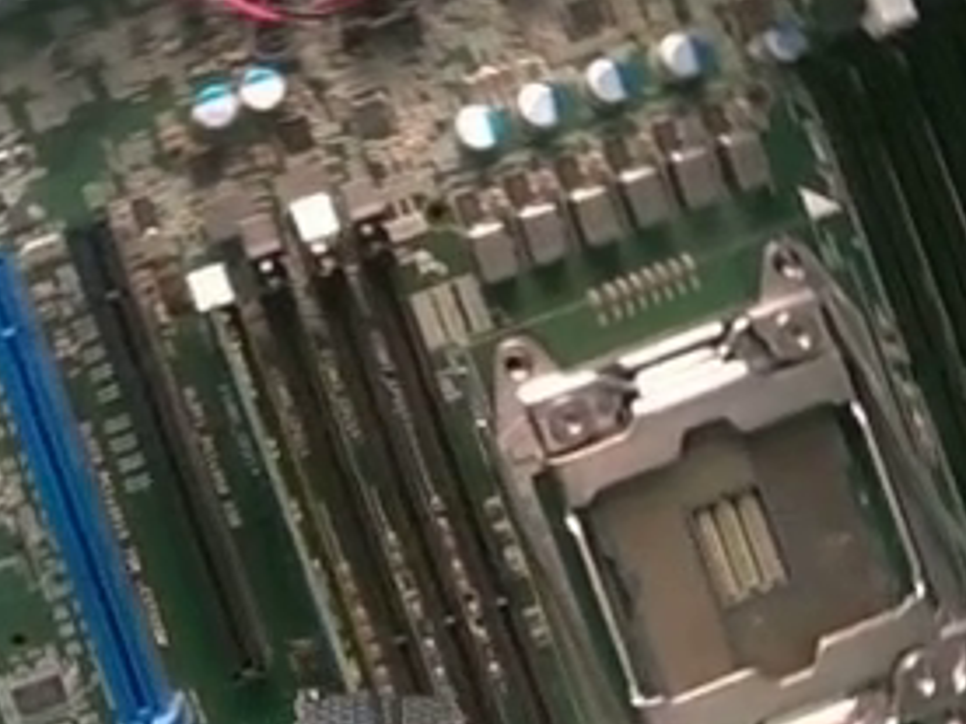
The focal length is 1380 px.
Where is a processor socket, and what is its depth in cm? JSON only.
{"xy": [754, 582], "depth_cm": 26.5}
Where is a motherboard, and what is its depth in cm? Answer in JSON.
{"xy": [582, 368], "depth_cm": 26.5}
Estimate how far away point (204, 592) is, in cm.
25.9
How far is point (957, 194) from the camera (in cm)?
27.0
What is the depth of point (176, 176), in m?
0.27
